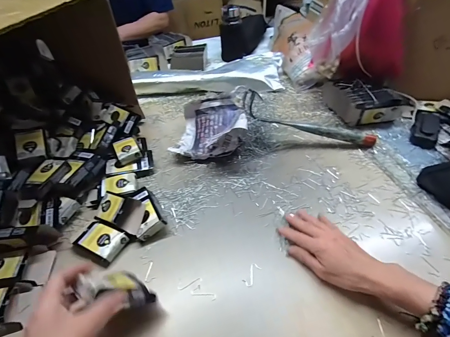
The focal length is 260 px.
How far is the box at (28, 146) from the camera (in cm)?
49.9
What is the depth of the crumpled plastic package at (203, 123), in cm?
61.0
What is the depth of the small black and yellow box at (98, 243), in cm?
43.8
